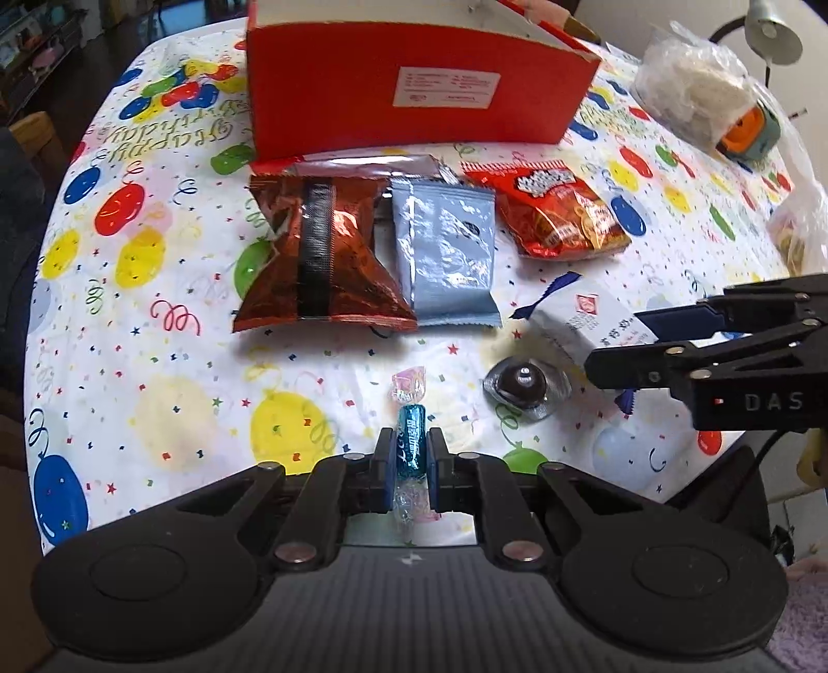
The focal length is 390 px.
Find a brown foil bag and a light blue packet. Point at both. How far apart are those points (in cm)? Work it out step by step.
Brown foil bag: at (320, 259), depth ≈ 16.5 cm
Light blue packet: at (445, 259), depth ≈ 20.2 cm
Gap across the image ≈ 5.9 cm
Depth gap = 20.2 - 16.5 = 3.7 cm
Total distance = √(gap across the image² + depth gap²) = √(5.9² + 3.7²) = 7.0 cm
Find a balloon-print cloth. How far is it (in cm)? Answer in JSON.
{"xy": [154, 337], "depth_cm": 18.0}
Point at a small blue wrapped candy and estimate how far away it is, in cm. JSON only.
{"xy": [411, 448], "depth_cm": 14.1}
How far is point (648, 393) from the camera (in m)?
0.22
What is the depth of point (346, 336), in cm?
20.0
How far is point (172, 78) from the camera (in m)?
0.30
